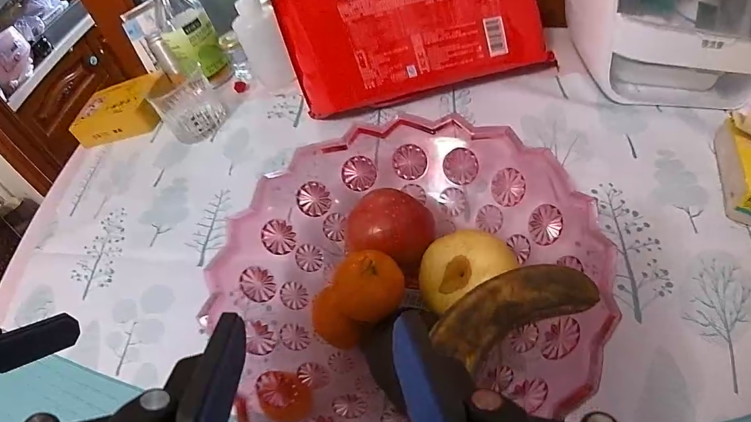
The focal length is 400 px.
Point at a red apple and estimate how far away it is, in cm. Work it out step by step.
Location: (391, 223)
Endpoints: (352, 211), (430, 244)
Apparent size = √((430 - 352)² + (244 - 211)²) = 85 px
Actual size ≈ 6.0 cm
Depth = focal length · actual size / apparent size = 400 · 6.0 / 85 = 28.2 cm
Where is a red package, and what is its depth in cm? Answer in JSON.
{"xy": [395, 27], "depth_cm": 36.6}
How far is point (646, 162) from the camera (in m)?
0.292
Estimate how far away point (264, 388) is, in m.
0.241
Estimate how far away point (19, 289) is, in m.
0.466
